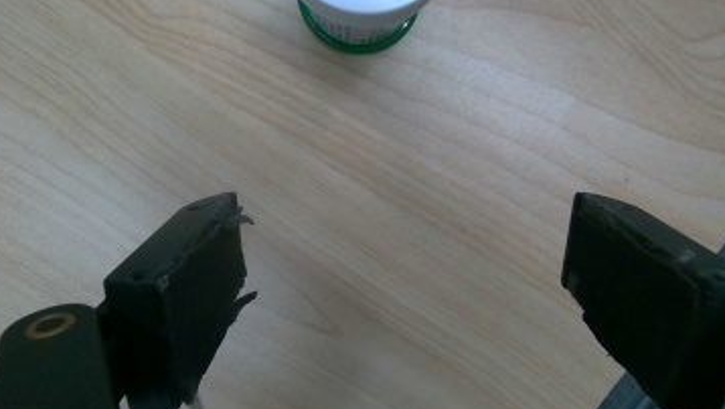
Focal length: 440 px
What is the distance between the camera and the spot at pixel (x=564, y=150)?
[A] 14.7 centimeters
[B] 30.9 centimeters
[A]

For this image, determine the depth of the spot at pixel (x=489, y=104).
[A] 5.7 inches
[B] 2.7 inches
[A]

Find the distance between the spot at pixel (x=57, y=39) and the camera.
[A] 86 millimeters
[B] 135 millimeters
[B]

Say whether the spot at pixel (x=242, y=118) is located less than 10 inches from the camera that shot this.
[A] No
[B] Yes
[B]

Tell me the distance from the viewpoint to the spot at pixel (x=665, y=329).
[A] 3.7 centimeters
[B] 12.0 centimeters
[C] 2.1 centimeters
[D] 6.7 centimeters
[D]

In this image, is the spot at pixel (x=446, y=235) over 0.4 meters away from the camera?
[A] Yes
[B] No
[B]

